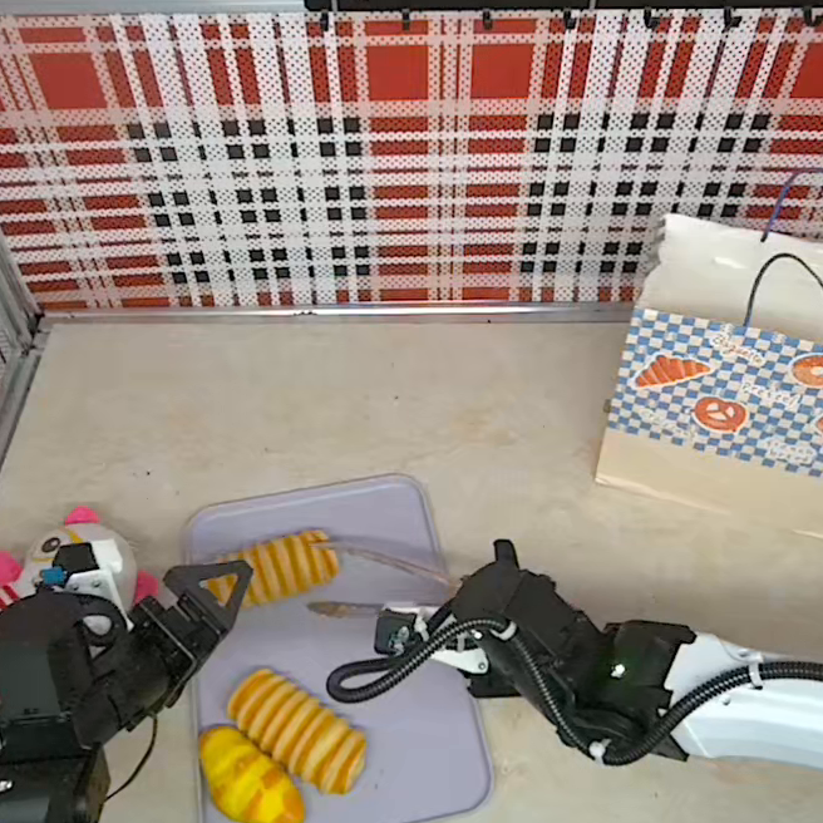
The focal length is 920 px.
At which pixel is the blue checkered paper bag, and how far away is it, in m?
(774, 371), 0.865 m
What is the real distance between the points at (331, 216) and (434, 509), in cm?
41.0
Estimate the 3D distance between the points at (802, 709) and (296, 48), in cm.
80.4
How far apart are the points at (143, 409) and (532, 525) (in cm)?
50.6
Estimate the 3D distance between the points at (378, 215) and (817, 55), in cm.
53.5
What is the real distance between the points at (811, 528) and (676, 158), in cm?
46.1
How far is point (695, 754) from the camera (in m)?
0.57
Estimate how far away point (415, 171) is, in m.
1.13
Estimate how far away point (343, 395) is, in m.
1.16
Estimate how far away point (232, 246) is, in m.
1.21
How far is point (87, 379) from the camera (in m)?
1.19
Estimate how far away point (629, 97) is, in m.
1.04
